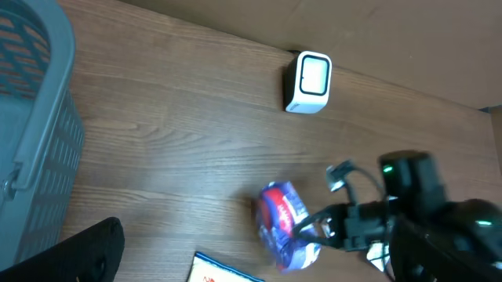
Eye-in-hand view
<question>Using top-left origin pixel coordinates, which of the white barcode scanner or the small packet located at [283, 211] has the maximum vertical coordinate?
(a) the small packet
(b) the white barcode scanner</question>
<answer>(a) the small packet</answer>
<question>Suppose a haze effect is added that grows stronger toward the top of the picture; which of the small packet located at [283, 211] or the white barcode scanner looks hazier?
(a) the small packet
(b) the white barcode scanner</question>
<answer>(b) the white barcode scanner</answer>
